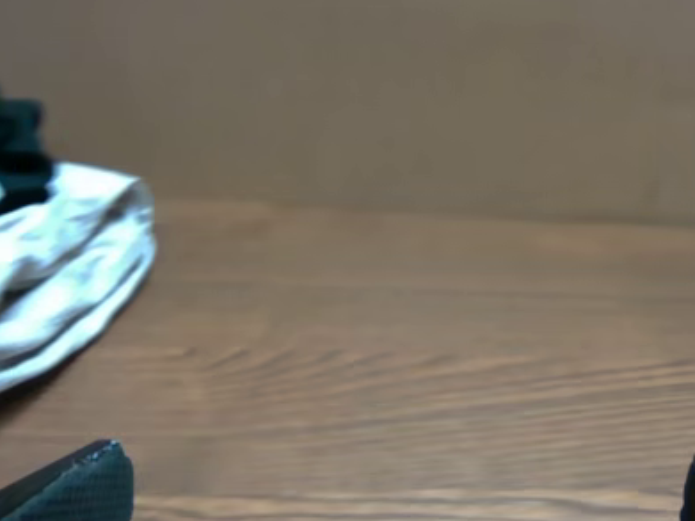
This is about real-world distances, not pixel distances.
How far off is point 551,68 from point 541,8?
0.191ft

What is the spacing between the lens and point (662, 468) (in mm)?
320

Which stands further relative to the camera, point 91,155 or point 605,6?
point 91,155

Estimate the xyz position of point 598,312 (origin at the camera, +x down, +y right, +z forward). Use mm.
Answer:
(44, 213, 468)

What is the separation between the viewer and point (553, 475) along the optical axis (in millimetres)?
314

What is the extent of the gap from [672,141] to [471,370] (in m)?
0.393

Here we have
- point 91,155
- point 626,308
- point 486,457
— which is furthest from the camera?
point 91,155

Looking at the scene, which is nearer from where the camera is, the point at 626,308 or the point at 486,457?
the point at 486,457

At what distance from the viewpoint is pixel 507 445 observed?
1.091 feet

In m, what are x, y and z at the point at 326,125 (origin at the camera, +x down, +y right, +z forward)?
(-0.133, -0.019, 0.579)

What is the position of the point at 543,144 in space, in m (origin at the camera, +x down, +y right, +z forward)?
(-0.122, 0.207, 0.593)

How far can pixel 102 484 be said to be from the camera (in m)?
0.091

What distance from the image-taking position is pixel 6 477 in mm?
304

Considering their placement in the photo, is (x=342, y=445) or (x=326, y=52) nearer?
(x=342, y=445)

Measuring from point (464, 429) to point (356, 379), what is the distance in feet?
0.257

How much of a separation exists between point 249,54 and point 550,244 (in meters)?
0.345

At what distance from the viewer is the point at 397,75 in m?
0.553

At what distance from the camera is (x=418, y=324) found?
1.441 feet

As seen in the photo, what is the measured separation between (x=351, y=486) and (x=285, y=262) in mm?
245

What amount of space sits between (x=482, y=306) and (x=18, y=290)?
1.064 feet

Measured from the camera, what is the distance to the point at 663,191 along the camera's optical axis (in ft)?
2.051

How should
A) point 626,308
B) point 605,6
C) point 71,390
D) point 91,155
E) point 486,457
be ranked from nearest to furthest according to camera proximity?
point 486,457, point 71,390, point 626,308, point 605,6, point 91,155

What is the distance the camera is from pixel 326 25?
1.738 ft
